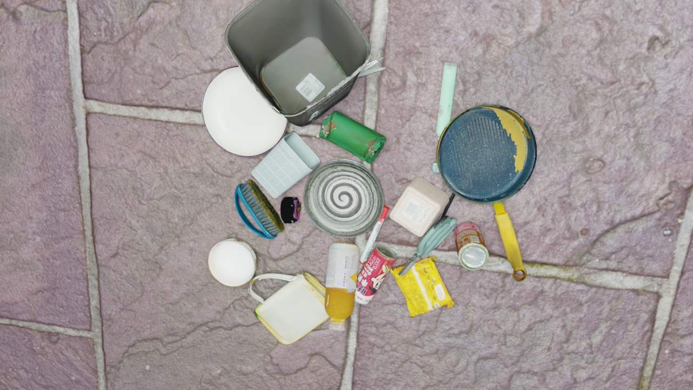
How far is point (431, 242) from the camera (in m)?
1.022
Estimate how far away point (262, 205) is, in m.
1.085
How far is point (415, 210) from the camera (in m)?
0.973
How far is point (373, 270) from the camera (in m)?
1.085
